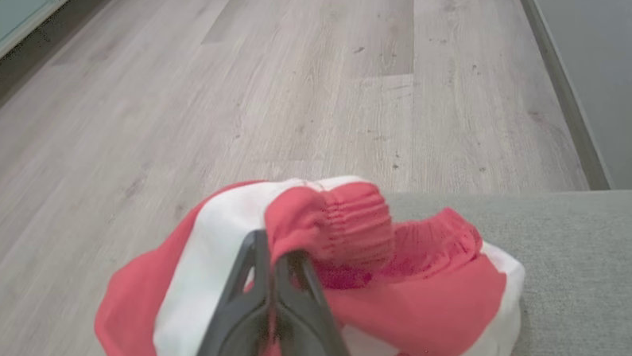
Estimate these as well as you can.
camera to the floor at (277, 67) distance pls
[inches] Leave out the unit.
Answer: 47.4
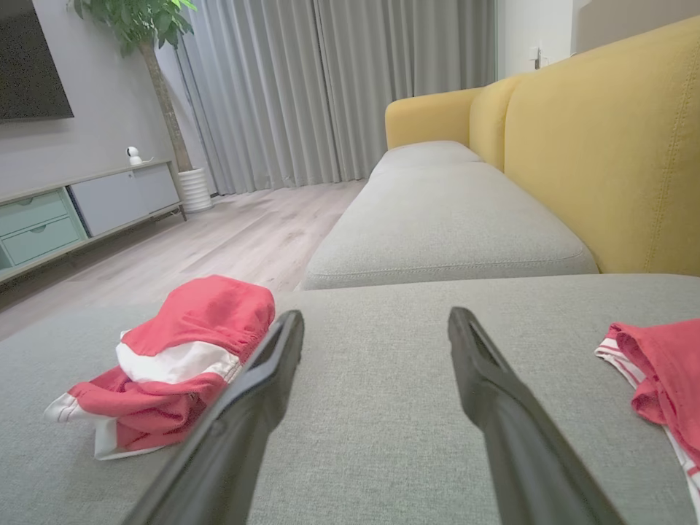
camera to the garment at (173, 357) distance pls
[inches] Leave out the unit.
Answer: 11.0
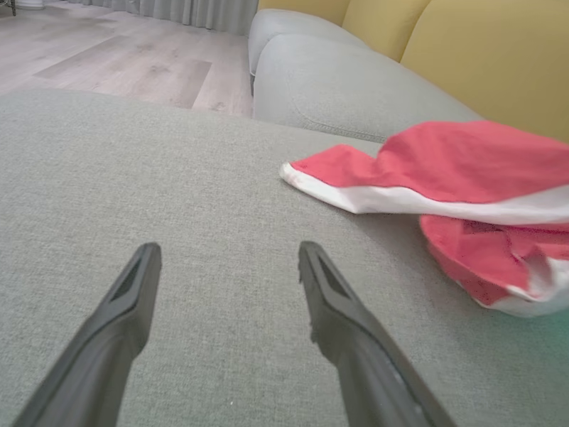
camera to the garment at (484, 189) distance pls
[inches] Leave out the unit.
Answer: 10.8
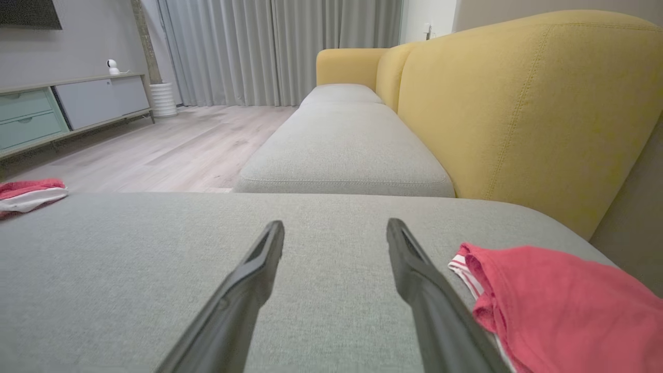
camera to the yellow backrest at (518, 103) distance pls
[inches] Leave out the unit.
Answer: 18.1
